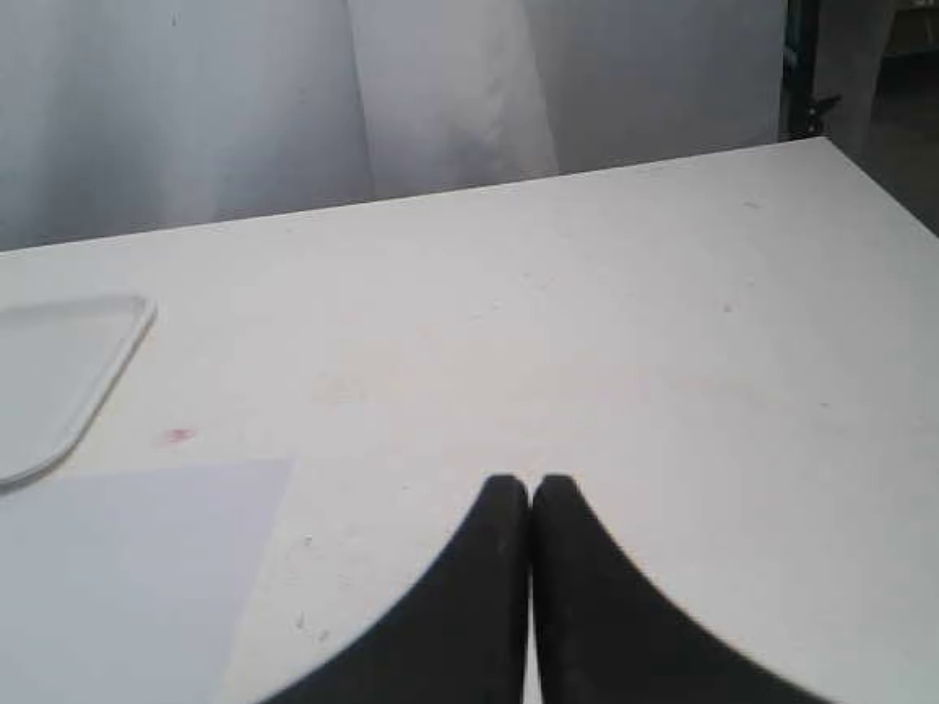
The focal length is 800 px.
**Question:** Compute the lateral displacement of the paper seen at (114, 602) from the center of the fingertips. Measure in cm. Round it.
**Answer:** That's 17 cm to the left.

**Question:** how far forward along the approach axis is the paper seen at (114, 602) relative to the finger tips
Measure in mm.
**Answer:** I'd say 187 mm.

